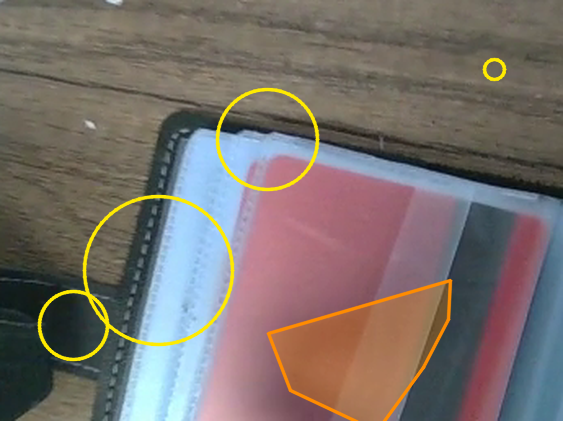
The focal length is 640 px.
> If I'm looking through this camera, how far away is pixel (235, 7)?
14 cm
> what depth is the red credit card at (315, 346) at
12 cm
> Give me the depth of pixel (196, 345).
13 cm
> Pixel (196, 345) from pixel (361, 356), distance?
3 cm
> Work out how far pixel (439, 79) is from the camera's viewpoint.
13 cm
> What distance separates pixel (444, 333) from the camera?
12 cm
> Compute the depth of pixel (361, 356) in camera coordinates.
12 cm
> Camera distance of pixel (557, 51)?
13 cm
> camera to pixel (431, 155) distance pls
13 cm
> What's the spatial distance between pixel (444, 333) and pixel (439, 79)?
5 cm
